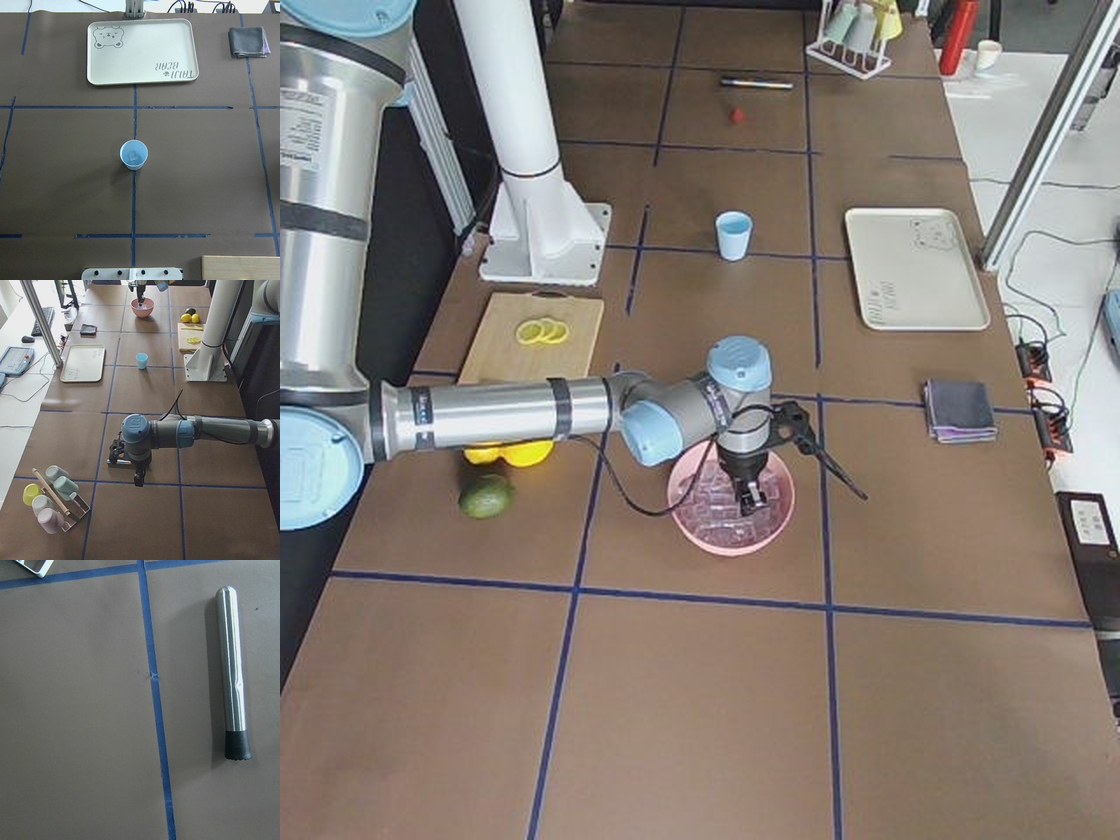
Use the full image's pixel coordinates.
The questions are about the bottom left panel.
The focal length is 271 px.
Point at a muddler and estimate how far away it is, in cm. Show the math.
Position in the image: (233, 670)
Endpoints: (223, 586), (238, 760)
Size in the image = sqrt((238 - 223)**2 + (760 - 586)**2) = 175 px
True size ~ 20.8 cm
Depth = focal length * true size / size in the image = 271 * 20.8 / 175 = 32.2 cm
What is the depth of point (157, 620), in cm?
33.8
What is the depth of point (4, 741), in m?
0.351
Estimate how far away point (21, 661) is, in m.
0.342
